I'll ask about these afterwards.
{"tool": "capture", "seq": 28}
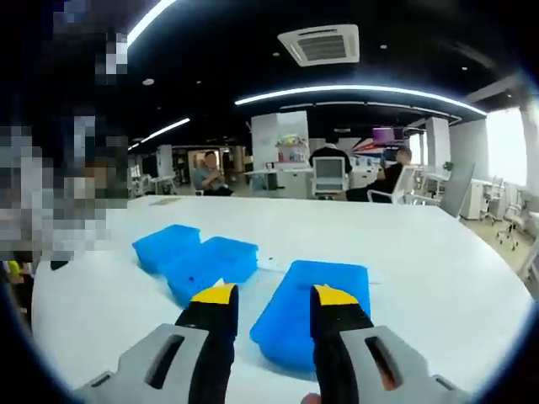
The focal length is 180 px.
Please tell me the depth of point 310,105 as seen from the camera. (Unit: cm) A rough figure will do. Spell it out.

Four hundred nineteen centimetres.

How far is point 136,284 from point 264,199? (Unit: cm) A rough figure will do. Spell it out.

Eighty-two centimetres.

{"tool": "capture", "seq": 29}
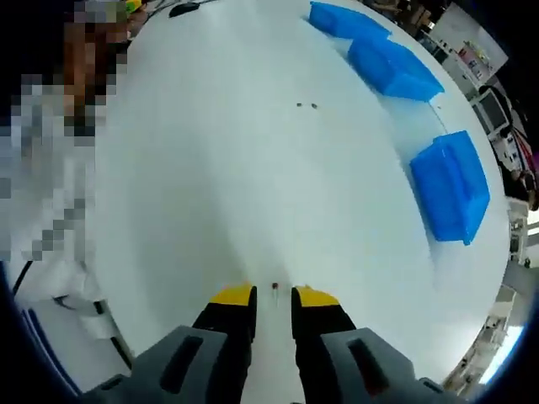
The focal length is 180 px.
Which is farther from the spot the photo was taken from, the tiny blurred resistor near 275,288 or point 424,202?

Point 424,202.

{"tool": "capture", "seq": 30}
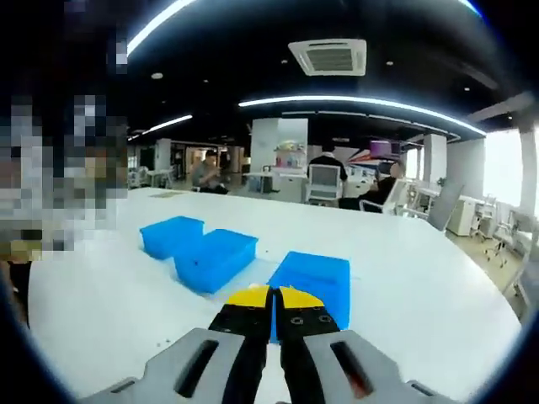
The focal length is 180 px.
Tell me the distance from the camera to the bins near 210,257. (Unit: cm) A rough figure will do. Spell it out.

Forty centimetres.

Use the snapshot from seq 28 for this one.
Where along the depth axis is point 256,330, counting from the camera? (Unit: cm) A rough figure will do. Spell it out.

Sixteen centimetres.

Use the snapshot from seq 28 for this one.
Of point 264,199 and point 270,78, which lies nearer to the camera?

Point 264,199.

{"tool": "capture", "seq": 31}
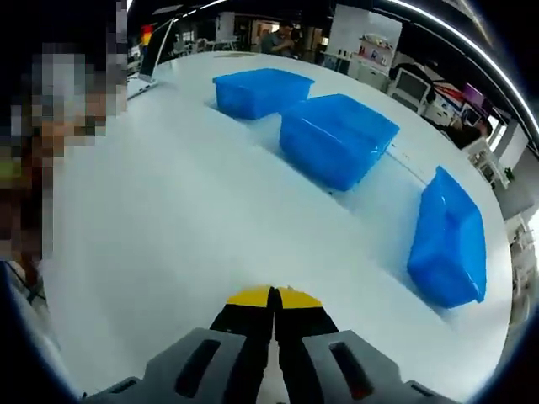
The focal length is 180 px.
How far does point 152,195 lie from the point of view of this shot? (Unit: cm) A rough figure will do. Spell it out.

Seventeen centimetres.

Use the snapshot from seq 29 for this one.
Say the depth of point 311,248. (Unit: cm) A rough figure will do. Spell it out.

Fourteen centimetres.

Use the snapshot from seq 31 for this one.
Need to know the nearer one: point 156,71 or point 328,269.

Point 328,269.

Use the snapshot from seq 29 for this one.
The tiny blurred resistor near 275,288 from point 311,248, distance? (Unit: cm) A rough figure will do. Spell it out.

Five centimetres.

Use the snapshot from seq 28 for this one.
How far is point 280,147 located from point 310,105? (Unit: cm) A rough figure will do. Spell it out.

One hundred sixty-six centimetres.

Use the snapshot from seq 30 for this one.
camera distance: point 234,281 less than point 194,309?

Nope.

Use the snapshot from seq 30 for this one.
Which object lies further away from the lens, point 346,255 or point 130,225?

Point 130,225.

